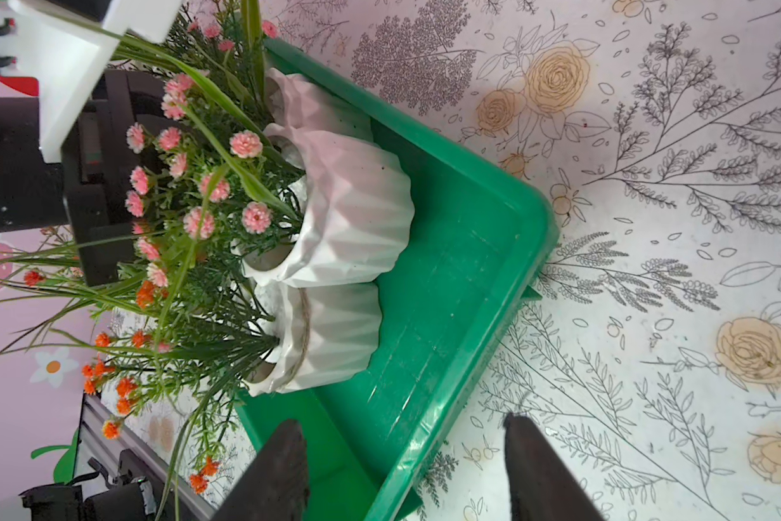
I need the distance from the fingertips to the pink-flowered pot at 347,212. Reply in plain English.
Around 140 mm, I'd say.
